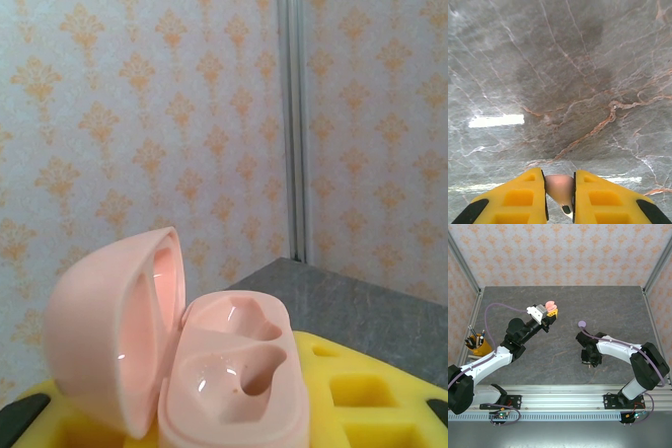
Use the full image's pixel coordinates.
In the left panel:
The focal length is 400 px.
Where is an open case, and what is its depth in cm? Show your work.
Pixel: (231, 377)
Edges: (44, 337), (293, 337)
Span in the image = 293 − 44 = 249 px
True span ≈ 4.2 cm
Depth = focal length × true span / span in the image = 400 × 4.2 / 249 = 6.7 cm
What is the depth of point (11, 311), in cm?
50.0
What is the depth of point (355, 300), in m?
0.69
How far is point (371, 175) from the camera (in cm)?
75.5
